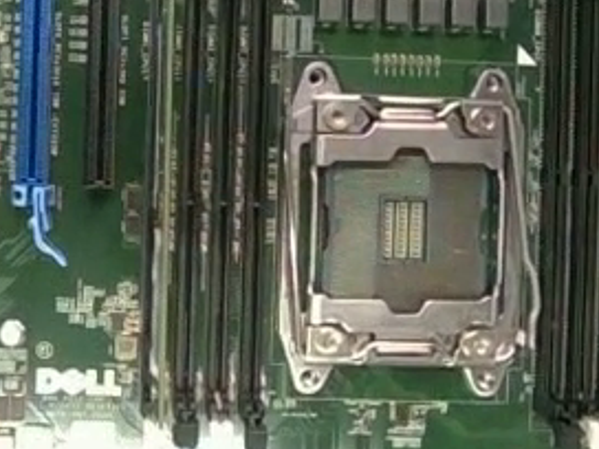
**Depth to the surface at 223,287, please. Use inches.**
10.7

**How far away from the viewer does the surface at 289,296 sit? Use inches.**
10.9

**The surface at 518,38 — depth? Use inches.**
11.4

**How far is the surface at 346,64 to the surface at 223,287? Use inches.**
3.1

**How far from the camera would you say the surface at 346,64 is? Use inches.**
10.9

**So how far away from us is the surface at 289,122 in this picture? Use inches.**
10.5

**What distance separates the surface at 551,441 from the camera? Use inches.**
11.7

**what depth is the surface at 578,86 at
Use inches.**
11.5

